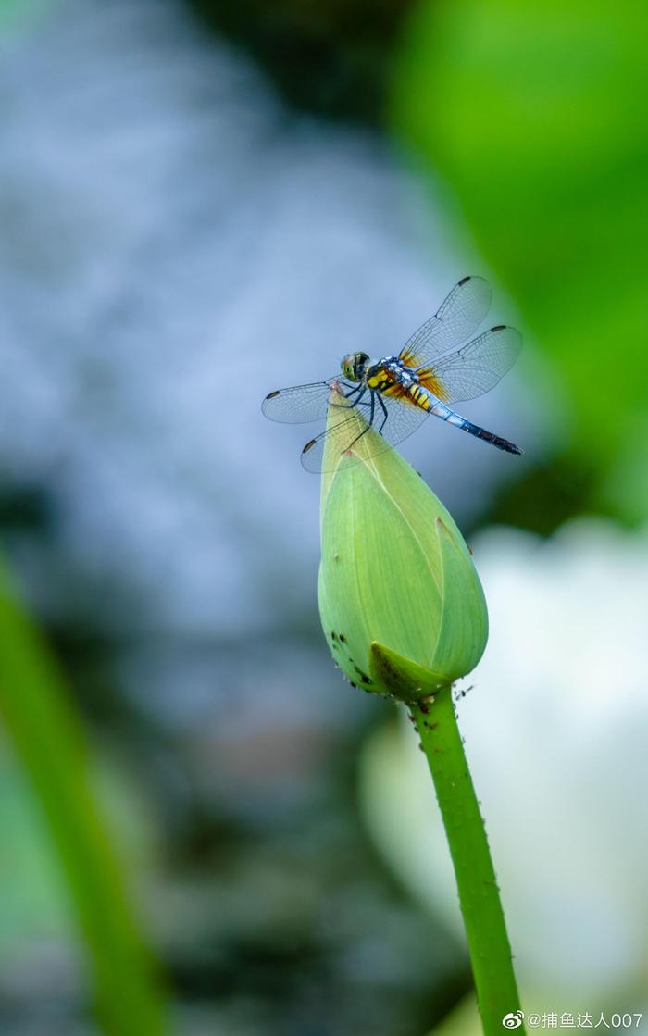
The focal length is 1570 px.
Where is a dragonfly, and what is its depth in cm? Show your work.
Location: (405, 384)
Edges: (272, 419), (517, 330)
Size in pixels = sqrt((517 - 272)^2 + (419 - 330)^2) = 261 px
Physical size: about 4.9 cm
Distance from the camera = focal length * physical size / size in pixels = 1570 * 4.9 / 261 = 29.5 cm
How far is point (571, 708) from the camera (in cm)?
28.4
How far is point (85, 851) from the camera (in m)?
0.309
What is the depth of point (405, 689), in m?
0.192
